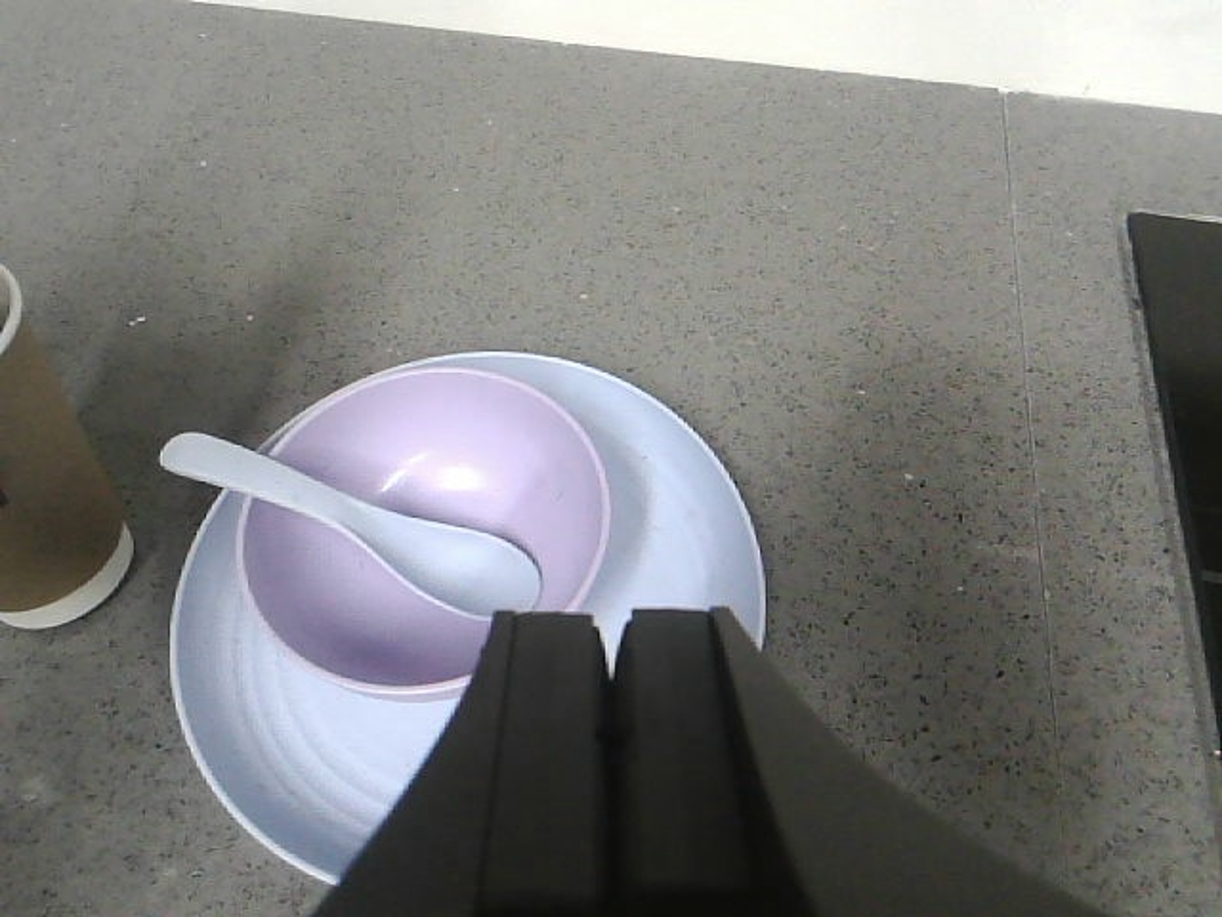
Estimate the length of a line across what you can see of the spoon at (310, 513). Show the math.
True size: about 14.7 cm
Opposite edges: (160, 460), (538, 594)
Apparent size = sqrt((538 - 160)^2 + (594 - 460)^2) = 401 px
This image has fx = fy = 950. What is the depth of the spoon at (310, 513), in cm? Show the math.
Distance from the camera = focal length * true size / apparent size = 950 * 14.7 / 401 = 34.8 cm
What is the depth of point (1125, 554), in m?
0.399
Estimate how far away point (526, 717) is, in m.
0.091
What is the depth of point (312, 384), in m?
0.448
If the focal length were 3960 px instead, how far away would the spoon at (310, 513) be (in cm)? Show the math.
Distance from the camera = focal length * true size / apparent size = 3960 * 14.7 / 401 = 145.2 cm
